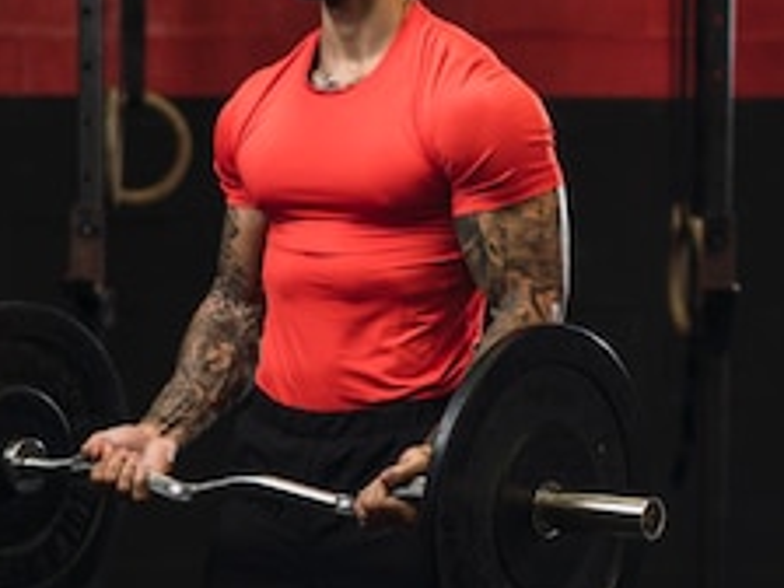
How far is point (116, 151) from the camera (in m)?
3.81
